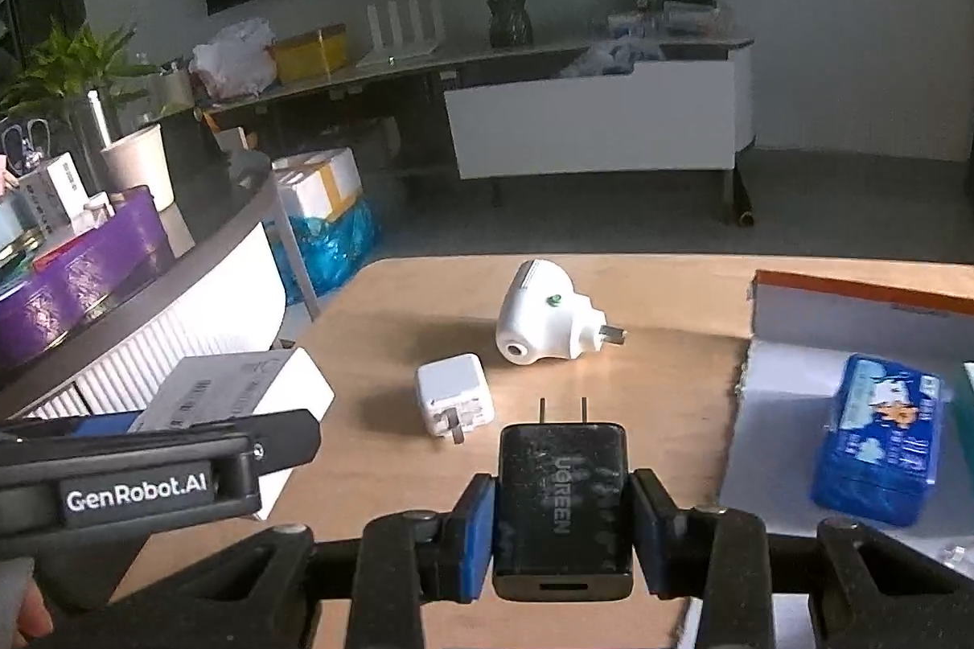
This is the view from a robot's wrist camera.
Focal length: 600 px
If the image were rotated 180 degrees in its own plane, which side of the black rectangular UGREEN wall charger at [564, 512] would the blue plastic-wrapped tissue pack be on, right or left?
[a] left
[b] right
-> [a] left
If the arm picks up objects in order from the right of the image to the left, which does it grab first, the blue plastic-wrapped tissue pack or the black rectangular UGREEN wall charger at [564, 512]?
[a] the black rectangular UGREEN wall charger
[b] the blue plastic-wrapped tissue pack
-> [b] the blue plastic-wrapped tissue pack
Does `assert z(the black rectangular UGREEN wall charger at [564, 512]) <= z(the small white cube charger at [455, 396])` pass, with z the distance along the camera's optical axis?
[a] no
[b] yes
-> [b] yes
